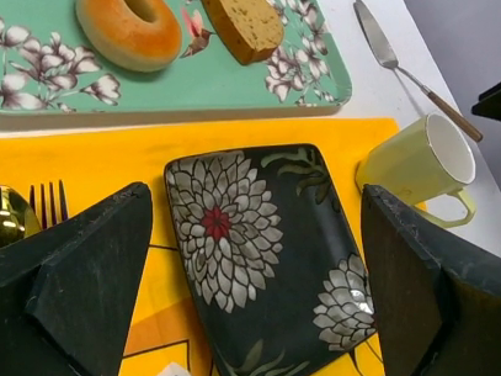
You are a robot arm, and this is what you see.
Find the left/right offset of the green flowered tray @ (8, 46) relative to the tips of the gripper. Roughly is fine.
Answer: Left by 0.20 m.
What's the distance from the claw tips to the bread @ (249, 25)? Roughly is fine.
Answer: 0.40 m.
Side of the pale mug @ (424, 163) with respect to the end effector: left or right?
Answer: Right.
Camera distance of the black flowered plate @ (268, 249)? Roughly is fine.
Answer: 0.43 m.
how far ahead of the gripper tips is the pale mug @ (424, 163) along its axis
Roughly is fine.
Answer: 0.21 m.
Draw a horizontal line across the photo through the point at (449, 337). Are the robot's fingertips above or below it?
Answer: Above.
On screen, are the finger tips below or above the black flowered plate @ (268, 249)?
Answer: Above.
